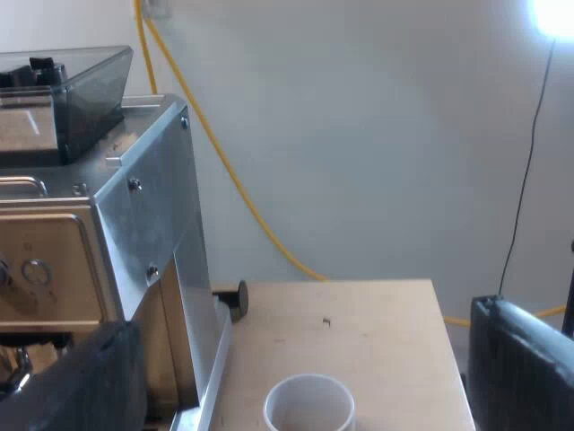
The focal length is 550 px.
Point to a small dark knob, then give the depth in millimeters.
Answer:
(241, 299), 760 millimeters

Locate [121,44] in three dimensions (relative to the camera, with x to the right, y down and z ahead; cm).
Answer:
(-37.5, -39.2, 119.6)

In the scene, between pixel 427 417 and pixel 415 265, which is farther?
pixel 415 265

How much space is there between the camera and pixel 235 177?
48.52 inches

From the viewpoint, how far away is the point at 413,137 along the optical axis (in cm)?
116.2

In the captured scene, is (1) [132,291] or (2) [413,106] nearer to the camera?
(1) [132,291]

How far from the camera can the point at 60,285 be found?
36.6cm

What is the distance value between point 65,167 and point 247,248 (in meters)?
0.91

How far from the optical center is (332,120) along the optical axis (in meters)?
1.17

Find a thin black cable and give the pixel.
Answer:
(529,161)

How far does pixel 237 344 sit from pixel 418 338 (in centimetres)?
23.6

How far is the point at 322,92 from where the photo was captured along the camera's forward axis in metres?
1.15

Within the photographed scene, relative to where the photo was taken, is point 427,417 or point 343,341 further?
point 343,341

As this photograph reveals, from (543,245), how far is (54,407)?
4.220ft

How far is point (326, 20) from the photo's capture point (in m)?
1.11

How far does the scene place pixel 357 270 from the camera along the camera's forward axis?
1301 mm

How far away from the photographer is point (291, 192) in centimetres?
123.8

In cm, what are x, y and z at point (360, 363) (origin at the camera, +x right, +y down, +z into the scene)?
(8.1, 16.9, 67.5)

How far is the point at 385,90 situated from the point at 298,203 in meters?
0.31

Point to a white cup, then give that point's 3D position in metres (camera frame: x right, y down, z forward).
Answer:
(309, 403), at (0.015, 0.173, 0.534)
